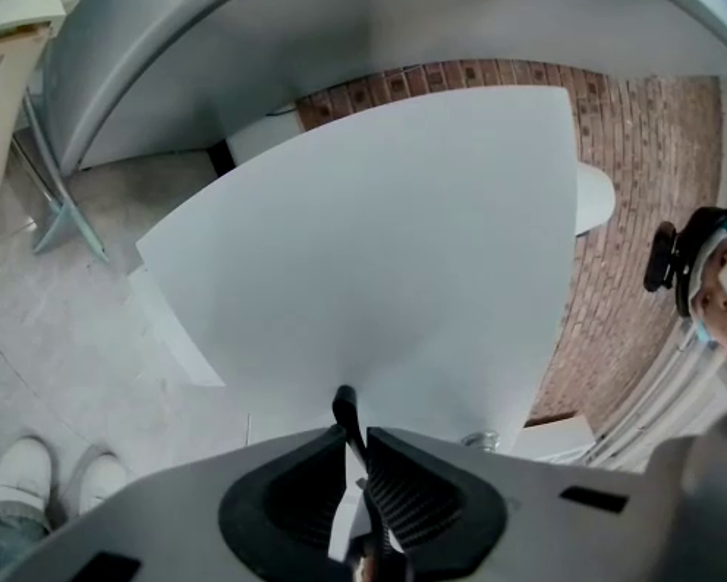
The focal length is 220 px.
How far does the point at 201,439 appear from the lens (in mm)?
431

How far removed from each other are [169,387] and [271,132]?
0.821 meters

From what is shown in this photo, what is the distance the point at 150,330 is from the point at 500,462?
25.06 inches

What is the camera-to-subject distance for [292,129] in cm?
64.0

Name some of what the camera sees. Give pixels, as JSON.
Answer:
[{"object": "drawer", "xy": [368, 236]}]

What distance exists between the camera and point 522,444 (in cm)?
124.4

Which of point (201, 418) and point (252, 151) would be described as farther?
point (252, 151)

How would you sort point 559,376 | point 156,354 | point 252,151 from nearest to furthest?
point 156,354
point 252,151
point 559,376

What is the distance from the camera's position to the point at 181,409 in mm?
404

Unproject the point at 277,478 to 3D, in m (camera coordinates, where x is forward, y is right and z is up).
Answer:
(0.052, -0.027, -0.058)

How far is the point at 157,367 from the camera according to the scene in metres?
0.380

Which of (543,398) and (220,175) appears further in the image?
(543,398)

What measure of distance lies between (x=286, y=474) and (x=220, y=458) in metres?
0.026

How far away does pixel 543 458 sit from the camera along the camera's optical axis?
43.38 inches

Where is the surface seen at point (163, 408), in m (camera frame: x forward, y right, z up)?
(0.362, -0.471, -0.263)

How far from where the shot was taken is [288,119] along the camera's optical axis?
624 millimetres

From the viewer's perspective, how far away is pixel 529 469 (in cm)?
4.9

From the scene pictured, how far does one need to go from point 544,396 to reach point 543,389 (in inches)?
4.59
